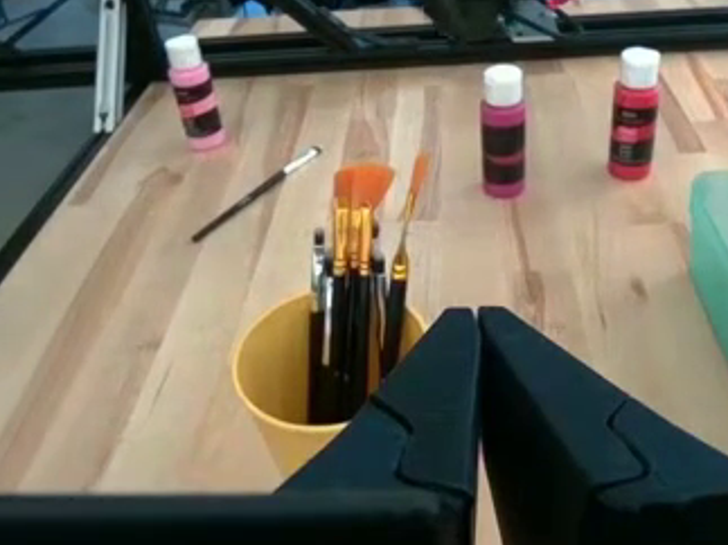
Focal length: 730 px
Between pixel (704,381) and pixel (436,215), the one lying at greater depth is pixel (436,215).
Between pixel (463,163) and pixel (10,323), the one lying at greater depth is pixel (463,163).
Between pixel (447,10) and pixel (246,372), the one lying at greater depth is pixel (447,10).
